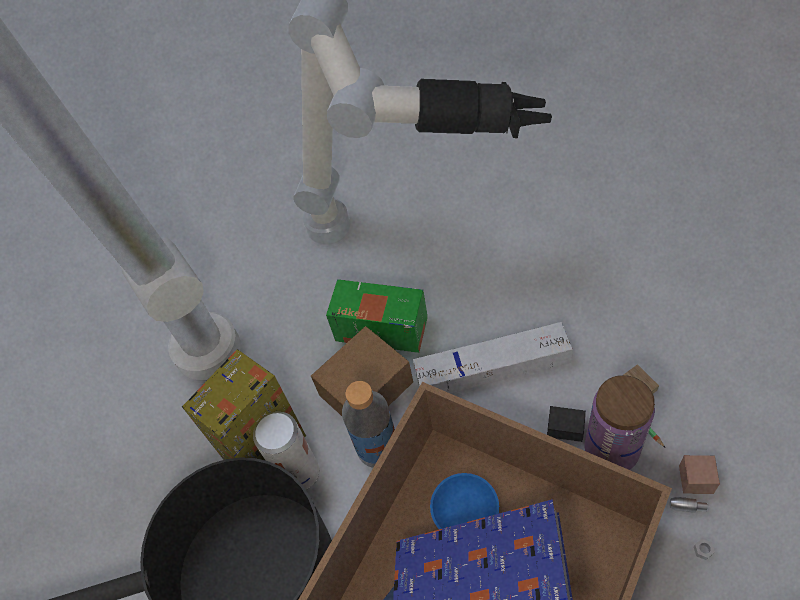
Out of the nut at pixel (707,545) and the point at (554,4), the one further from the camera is the point at (554,4).
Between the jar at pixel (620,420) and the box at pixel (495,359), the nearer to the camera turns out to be the jar.
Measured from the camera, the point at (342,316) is 1.067 m away.
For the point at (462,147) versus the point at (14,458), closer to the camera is the point at (14,458).
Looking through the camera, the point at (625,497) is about 0.902 m away.
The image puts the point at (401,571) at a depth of 0.853 m.
